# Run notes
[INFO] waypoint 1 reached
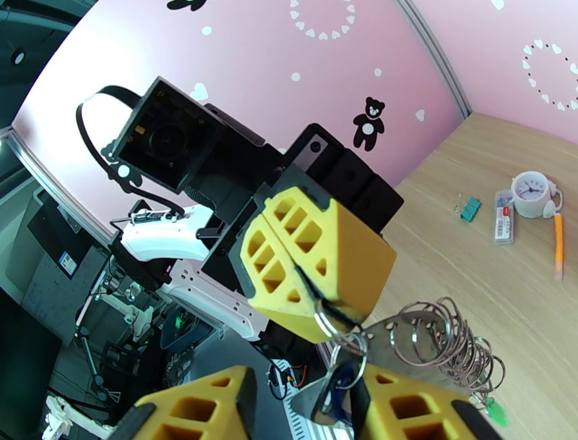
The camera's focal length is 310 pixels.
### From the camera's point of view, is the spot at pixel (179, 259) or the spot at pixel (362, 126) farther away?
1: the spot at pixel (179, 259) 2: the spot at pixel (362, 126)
2: the spot at pixel (362, 126)

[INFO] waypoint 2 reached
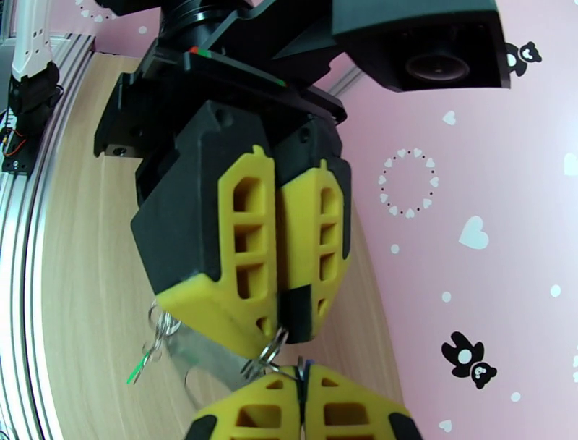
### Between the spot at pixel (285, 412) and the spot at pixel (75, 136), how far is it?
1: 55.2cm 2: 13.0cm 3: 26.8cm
1: 55.2cm

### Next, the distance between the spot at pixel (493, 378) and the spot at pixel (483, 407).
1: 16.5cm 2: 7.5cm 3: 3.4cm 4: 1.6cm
2: 7.5cm

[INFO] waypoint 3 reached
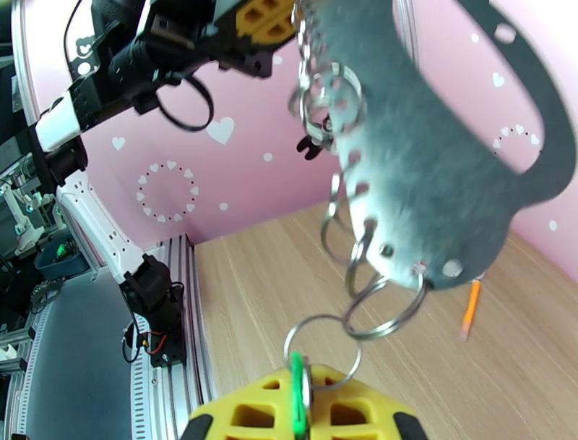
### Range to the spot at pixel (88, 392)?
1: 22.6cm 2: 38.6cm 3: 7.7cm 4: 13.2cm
2: 38.6cm

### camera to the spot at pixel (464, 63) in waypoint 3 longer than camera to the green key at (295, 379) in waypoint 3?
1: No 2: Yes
2: Yes

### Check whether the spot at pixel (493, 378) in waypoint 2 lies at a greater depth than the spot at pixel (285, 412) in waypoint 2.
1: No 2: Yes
2: Yes

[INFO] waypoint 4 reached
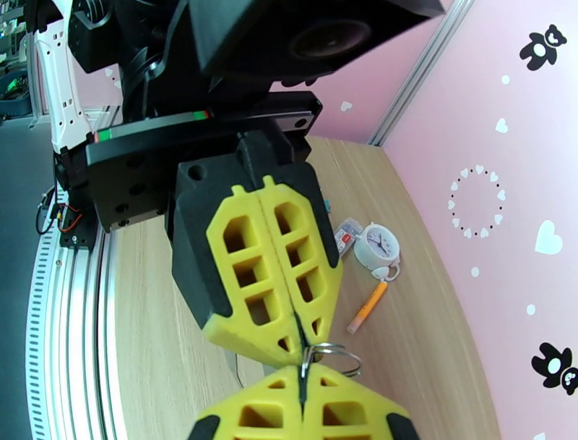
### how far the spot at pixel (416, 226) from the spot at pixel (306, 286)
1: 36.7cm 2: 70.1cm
2: 70.1cm

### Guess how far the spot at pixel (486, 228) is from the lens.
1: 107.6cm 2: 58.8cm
2: 58.8cm

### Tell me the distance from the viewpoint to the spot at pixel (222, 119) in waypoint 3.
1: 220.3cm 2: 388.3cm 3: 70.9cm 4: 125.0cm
3: 70.9cm

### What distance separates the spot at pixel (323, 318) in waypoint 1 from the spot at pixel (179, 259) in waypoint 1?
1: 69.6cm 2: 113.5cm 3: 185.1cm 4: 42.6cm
4: 42.6cm

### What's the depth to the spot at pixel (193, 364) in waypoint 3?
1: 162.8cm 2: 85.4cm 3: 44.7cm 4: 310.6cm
3: 44.7cm

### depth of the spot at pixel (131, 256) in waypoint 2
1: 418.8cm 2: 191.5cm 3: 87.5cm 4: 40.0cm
4: 40.0cm

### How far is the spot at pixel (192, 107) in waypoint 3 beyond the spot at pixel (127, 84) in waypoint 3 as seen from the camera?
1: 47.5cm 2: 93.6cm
1: 47.5cm

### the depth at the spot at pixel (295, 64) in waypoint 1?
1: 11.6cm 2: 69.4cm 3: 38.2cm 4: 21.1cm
2: 69.4cm

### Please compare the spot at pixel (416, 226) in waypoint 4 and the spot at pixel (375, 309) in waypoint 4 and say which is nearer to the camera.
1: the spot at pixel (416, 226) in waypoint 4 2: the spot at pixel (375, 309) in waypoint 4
2: the spot at pixel (375, 309) in waypoint 4

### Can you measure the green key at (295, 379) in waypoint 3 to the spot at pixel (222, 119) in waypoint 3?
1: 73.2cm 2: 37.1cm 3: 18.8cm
1: 73.2cm

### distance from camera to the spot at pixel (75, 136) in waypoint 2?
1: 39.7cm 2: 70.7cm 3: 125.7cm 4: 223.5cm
1: 39.7cm

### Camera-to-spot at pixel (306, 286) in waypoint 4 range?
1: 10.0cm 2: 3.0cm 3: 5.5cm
1: 10.0cm

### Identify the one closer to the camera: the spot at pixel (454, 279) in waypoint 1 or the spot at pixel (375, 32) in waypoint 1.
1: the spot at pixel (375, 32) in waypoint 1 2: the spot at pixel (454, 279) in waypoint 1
2: the spot at pixel (454, 279) in waypoint 1

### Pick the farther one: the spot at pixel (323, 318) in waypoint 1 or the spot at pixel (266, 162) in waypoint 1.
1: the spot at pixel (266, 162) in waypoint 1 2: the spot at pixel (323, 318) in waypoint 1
1: the spot at pixel (266, 162) in waypoint 1

